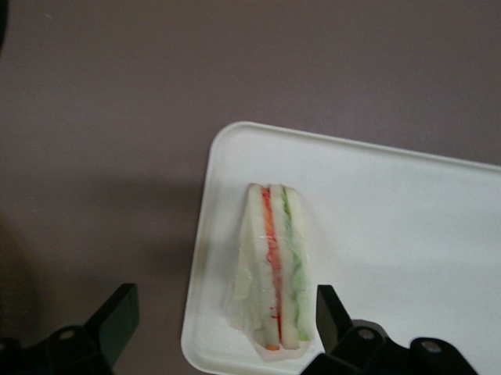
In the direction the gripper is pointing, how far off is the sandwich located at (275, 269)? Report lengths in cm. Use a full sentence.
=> The gripper's remaining advance to be level with the sandwich located at (275, 269) is 8.4cm.
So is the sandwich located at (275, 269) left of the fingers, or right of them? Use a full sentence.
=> From the hand's current position, the sandwich located at (275, 269) is to the right.
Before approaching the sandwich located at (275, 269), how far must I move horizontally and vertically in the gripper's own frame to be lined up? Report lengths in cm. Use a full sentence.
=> The alignment correction needed for the sandwich located at (275, 269) in the tool frame is 3.1cm right and 2.7cm down.
